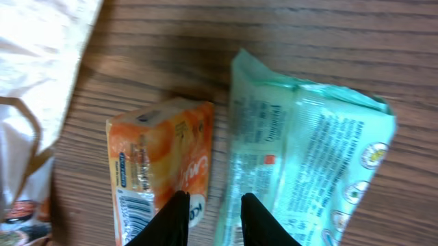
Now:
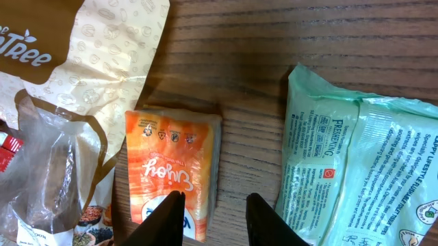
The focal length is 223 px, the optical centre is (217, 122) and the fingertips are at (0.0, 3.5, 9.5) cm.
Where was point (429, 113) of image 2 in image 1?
[355, 100]
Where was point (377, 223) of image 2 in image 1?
[313, 206]
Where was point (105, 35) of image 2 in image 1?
[30, 6]
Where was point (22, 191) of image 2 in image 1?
out of view
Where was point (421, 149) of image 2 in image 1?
[348, 134]
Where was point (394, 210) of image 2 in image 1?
[326, 193]
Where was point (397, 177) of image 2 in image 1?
[329, 161]
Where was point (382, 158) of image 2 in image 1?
[316, 144]
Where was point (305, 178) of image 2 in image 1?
[247, 165]
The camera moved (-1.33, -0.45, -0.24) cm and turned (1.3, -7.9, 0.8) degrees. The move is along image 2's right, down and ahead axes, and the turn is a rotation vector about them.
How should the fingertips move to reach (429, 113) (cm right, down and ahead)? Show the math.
Match in image 1: (355, 100)
Lens distortion: small
Without the rotation = (355, 100) rotated by (-1.3, 7.9, -0.8) degrees = (401, 101)
Disparity in x = 401 − 429 = -28 px
Pixels from centre = 401 − 217 = 184 px
Depth = (focal length × move right − pixels from centre × move ahead) / disparity = (223 × (-1.33) − 184 × (-0.24)) / (-28) = (-296.59 − (-44.16)) / (-28) = -252.43 / (-28) = 9.0 cm
Right of the camera = (x − centre x) × depth / focal length = (429 − 217) × 9.0 / 223 = 8.6 cm
Down from the camera = (y − centre y) × depth / focal length = (113 − 122) × 9.0 / 223 = -0.4 cm
Offset = (right, down, depth) − fingertips = (8.6, -0.4, 9.0) − (0.0, 3.5, 9.5) = (8.6, -3.9, -0.5) cm
Between the fingers? no
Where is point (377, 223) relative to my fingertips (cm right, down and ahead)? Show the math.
Match in image 1: (313, 206)
Lens distortion: small
Without the rotation = (313, 206) rotated by (-1.3, 7.9, -0.8) degrees = (354, 217)
Disparity in x = 354 − 377 = -23 px
Pixels from centre = 354 − 217 = 137 px
Depth = (focal length × move right − pixels from centre × move ahead) / disparity = (223 × (-1.33) − 137 × (-0.24)) / (-23) = (-296.59 − (-32.88)) / (-23) = -263.71 / (-23) = 11.5 cm
Right of the camera ≈ 8.4 cm
Down from the camera ≈ 5.3 cm
Offset = (right, down, depth) − fingertips = (8.4, 5.3, 11.5) − (0.0, 3.5, 9.5) = (8.4, 1.8, 2.0) cm
Between the fingers? no
